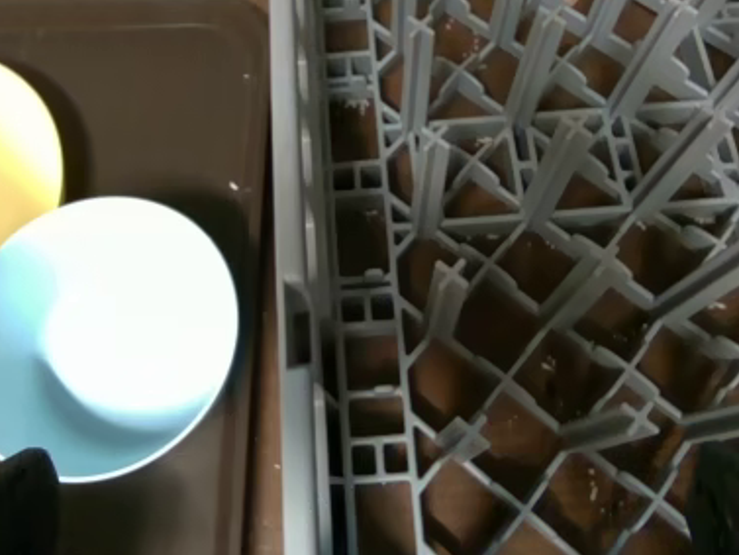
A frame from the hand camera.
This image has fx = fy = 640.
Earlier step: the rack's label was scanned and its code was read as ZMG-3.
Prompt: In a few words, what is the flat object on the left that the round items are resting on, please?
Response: A dark brown tray

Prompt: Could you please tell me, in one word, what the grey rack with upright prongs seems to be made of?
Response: Plastic

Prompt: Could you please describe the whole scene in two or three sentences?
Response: A grey rack with upright prongs and an open grid base fills the right side of the view, resting on a brownish surface. On the left, a light blue round dish and a yellow round item, partly out of view, sit on a dark brown tray. Dark gripper tips are visible near the lower corners.

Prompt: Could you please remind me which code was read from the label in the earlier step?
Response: ZMG-3

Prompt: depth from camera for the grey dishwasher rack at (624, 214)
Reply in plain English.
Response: About 31 cm from the camera.

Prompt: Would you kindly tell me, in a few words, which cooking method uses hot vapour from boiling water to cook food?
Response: Steaming

